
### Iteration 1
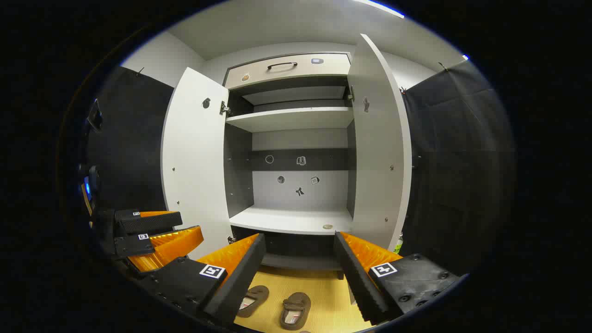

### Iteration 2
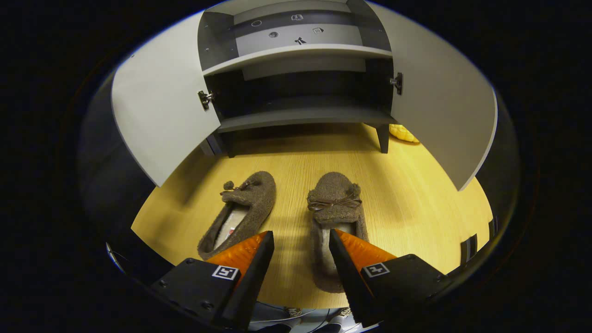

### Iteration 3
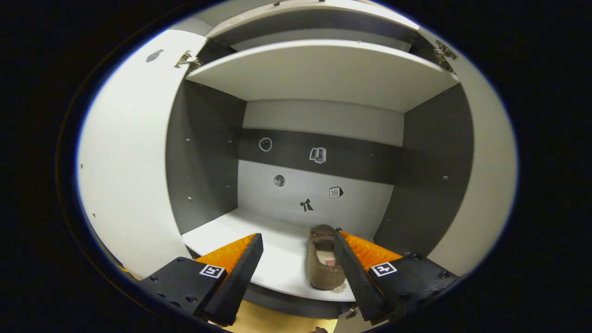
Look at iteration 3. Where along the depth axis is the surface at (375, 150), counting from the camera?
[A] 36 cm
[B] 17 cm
A
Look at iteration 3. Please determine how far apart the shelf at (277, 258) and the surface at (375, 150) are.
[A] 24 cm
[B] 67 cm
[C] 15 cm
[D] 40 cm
D
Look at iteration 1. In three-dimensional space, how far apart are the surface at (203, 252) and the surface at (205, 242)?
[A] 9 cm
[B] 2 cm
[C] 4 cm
C
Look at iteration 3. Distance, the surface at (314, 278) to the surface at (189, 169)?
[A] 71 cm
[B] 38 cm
B
